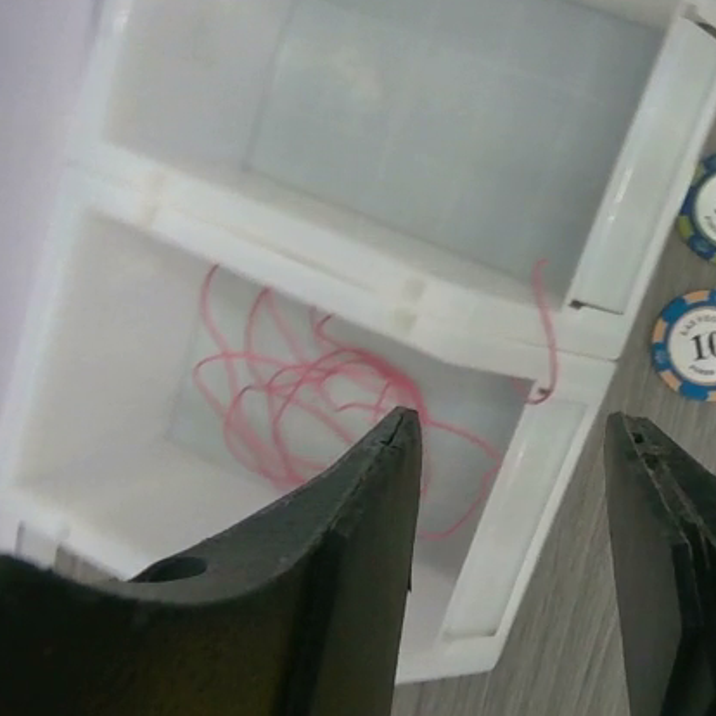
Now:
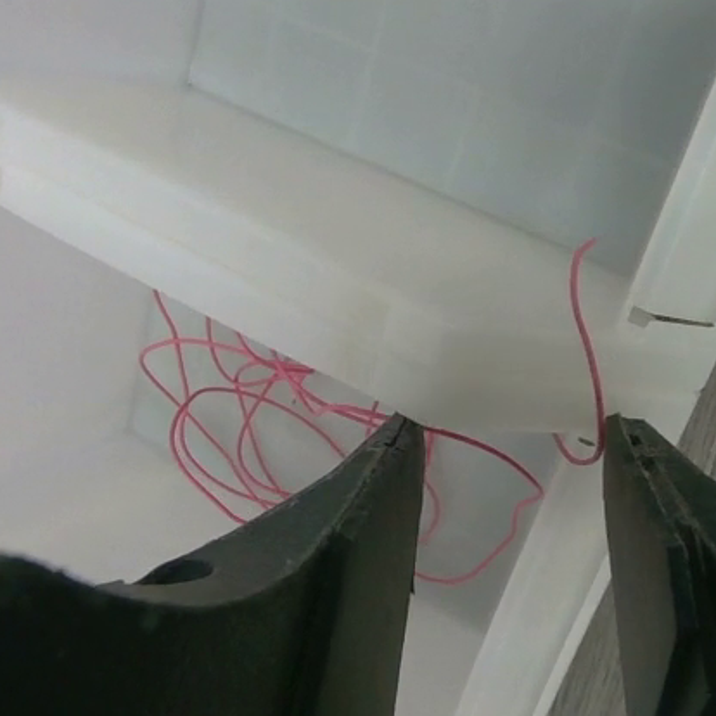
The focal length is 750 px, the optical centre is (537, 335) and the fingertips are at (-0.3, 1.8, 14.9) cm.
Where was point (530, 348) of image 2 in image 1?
[512, 316]
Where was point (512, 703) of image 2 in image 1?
[487, 606]
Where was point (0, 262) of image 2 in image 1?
[118, 283]
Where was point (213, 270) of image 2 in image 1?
[308, 270]
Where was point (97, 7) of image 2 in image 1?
[204, 111]
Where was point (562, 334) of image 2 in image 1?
[531, 310]
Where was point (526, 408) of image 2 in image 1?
[507, 354]
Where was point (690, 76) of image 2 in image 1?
[603, 163]
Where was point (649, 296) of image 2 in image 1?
[583, 290]
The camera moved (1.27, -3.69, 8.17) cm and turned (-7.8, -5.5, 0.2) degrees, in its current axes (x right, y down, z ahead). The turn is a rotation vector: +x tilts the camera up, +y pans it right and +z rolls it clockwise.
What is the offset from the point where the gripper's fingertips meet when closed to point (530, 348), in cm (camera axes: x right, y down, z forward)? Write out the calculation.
Match in image 1: (512, 316)
Lens distortion: small
Without the rotation = (512, 316) rotated by (7.8, 5.5, -0.2) degrees = (584, 213)
Parallax in y = 213 − 348 = -135 px
Pixels from centre = 213 − 335 = -122 px
Depth = (focal length × move down − pixels from centre × move ahead) ÷ parallax = (750 × (-3.69) − (-122) × 8.17) ÷ (-135) = (-2767.5 − (-996.74)) ÷ (-135) = -1770.76 ÷ (-135) = 13.1 cm
Right of the camera = (x − centre x) × depth ÷ focal length = (530 − 537) × 13.1 ÷ 750 = -0.1 cm
Down from the camera = (y − centre y) × depth ÷ focal length = (348 − 335) × 13.1 ÷ 750 = 0.2 cm
From the fingertips = (right, down, depth) − fingertips = (-0.1, 0.2, 13.1) − (-0.3, 1.8, 14.9) = (0.2, -1.6, -1.8) cm
Is that point where the fingertips would close? no
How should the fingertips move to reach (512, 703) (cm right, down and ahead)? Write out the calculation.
Match in image 1: (487, 606)
Lens distortion: small
Without the rotation = (487, 606) rotated by (7.8, 5.5, -0.2) degrees = (560, 495)
Parallax in y = 495 − 703 = -208 px
Pixels from centre = 495 − 335 = 160 px
Depth = (focal length × move down − pixels from centre × move ahead) ÷ parallax = (750 × (-3.69) − 160 × 8.17) ÷ (-208) = (-2767.5 − 1307.2) ÷ (-208) = -4074.7 ÷ (-208) = 19.6 cm
Right of the camera = (x − centre x) × depth ÷ focal length = (512 − 537) × 19.6 ÷ 750 = -0.7 cm
Down from the camera = (y − centre y) × depth ÷ focal length = (703 − 335) × 19.6 ÷ 750 = 9.6 cm
From the fingertips = (right, down, depth) − fingertips = (-0.7, 9.6, 19.6) − (-0.3, 1.8, 14.9) = (-0.4, 7.8, 4.7) cm
Is that point where the fingertips would close? no
